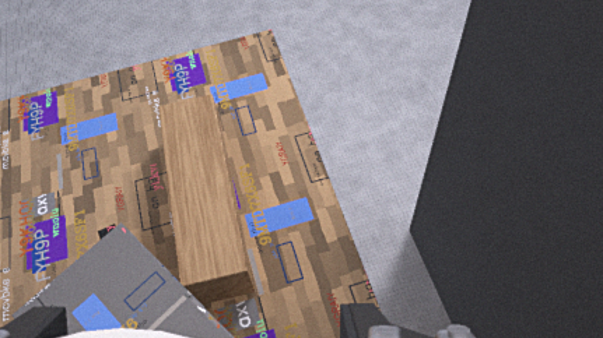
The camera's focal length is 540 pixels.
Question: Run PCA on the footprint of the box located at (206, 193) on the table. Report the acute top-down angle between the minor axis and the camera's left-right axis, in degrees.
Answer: 9

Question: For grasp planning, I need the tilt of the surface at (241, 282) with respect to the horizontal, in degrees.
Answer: 90

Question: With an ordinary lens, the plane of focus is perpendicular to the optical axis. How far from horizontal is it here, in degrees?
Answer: 32

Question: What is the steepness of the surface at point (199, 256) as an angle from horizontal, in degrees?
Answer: 0

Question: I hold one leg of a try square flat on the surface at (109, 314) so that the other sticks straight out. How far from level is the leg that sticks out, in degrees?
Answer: 90

